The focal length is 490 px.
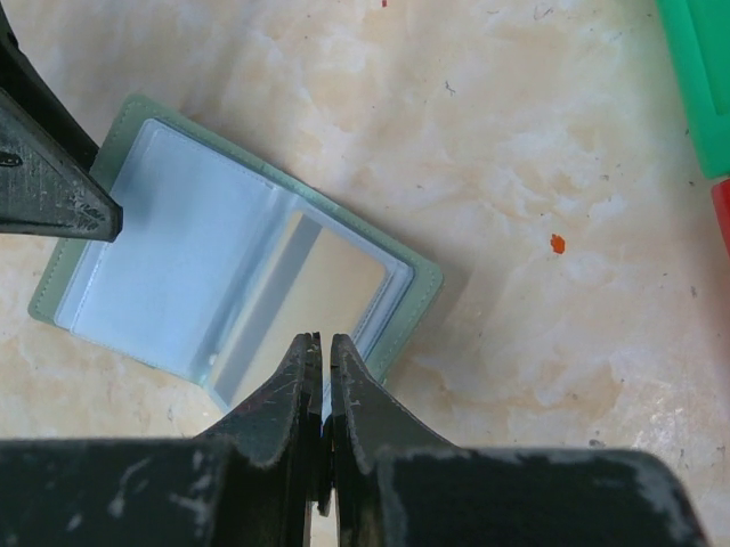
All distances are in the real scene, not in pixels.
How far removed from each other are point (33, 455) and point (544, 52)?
202mm

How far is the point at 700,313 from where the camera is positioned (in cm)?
16.8

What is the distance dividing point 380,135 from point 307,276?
66 mm

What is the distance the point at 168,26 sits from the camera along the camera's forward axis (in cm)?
24.1

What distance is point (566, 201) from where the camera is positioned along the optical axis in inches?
7.17

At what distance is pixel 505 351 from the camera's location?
0.19 m

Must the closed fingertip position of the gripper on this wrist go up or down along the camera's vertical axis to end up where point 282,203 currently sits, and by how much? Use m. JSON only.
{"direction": "up", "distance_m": 0.050}

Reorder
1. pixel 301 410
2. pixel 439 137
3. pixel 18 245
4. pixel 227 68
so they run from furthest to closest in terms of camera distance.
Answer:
pixel 18 245 → pixel 227 68 → pixel 439 137 → pixel 301 410

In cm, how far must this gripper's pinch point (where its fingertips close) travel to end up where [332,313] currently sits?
4.0

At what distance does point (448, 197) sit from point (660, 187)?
0.237 feet

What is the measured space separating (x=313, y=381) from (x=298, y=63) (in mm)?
164

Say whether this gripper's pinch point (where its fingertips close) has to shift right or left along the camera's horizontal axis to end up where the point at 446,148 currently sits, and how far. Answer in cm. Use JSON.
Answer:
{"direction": "right", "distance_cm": 4.3}

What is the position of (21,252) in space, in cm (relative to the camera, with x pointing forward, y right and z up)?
(26.7, -19.5, 1.2)

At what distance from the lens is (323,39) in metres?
0.21

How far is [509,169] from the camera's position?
0.19m

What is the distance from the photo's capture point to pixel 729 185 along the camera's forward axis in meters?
0.14

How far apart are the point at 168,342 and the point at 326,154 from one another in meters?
0.10

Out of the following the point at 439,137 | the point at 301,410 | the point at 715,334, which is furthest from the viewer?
the point at 439,137

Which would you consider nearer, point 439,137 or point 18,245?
point 439,137

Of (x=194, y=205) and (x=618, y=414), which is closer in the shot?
(x=618, y=414)

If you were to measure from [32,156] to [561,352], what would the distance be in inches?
7.81

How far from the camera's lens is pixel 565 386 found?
18.0 centimetres

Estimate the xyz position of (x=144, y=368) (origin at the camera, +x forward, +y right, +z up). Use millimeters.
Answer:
(237, -109, -47)

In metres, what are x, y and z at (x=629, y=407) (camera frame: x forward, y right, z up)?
(0.173, 0.091, -0.046)

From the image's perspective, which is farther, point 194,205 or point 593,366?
point 194,205

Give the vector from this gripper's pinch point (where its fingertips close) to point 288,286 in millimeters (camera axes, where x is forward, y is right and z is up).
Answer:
(46, -19, 16)

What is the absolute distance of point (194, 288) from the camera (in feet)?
0.66
